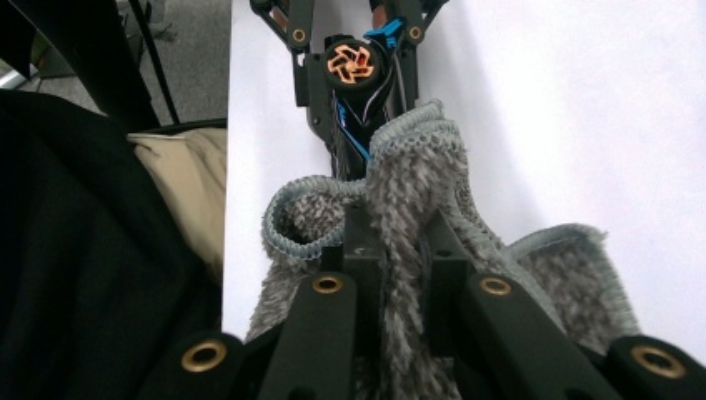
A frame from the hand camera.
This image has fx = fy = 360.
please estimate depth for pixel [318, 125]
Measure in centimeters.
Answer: It's 16.3 cm away.
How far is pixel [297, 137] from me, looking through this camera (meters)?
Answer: Estimated at 0.214 m.
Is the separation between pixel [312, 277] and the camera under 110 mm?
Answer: Yes
